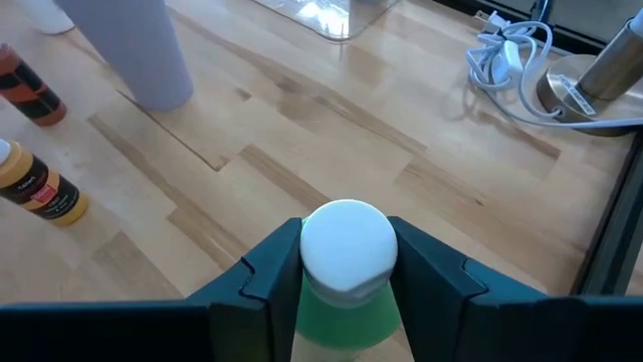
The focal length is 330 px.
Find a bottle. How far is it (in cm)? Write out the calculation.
Pixel: (34, 186)
Edges: (22, 205), (48, 166)
Size in the image = sqrt((48 - 22)^2 + (205 - 166)^2) = 47 px
True size ≈ 3.2 cm
Distance from the camera = focal length * true size / size in the image = 330 * 3.2 / 47 = 22.5 cm
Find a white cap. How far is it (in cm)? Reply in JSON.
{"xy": [349, 241], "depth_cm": 9.0}
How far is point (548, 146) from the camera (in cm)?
30.3
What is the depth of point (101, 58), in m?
0.38
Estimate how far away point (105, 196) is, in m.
0.28
